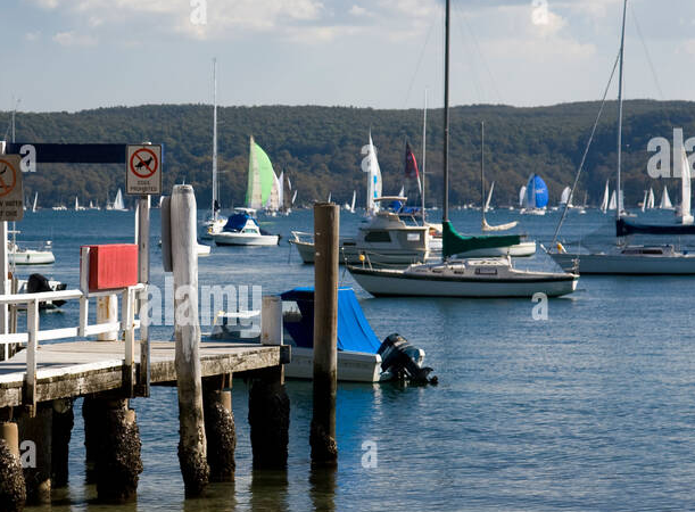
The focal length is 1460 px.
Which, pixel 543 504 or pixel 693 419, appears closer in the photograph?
pixel 543 504

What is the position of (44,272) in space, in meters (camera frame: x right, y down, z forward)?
(-14.90, 0.77, 71.12)

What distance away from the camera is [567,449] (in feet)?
85.2

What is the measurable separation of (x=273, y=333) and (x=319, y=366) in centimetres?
81

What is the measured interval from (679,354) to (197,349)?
29.8m

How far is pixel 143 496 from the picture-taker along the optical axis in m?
19.1

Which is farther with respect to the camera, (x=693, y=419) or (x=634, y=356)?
(x=634, y=356)

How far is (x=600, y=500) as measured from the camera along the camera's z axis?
21180 millimetres

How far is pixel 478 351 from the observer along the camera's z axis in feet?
147

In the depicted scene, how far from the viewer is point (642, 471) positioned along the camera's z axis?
23940 mm

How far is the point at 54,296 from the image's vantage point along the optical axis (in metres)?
16.0

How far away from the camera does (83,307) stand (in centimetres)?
1860

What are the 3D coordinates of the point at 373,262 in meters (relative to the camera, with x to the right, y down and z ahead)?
(1.31, 0.33, 75.05)

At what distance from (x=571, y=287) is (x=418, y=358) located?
3150 cm

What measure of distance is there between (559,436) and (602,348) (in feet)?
63.6

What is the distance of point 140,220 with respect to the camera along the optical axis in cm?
1802

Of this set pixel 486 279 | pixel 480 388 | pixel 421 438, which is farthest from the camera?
pixel 486 279

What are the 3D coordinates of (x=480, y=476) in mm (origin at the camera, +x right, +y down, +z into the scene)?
(2076, 3441, 22935)

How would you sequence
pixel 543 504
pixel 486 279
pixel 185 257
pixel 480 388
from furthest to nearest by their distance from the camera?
pixel 486 279
pixel 480 388
pixel 543 504
pixel 185 257

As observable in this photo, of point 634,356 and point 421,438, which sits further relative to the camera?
point 634,356

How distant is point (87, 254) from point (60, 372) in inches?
60.5

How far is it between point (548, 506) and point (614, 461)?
483 cm

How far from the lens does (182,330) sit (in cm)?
1720
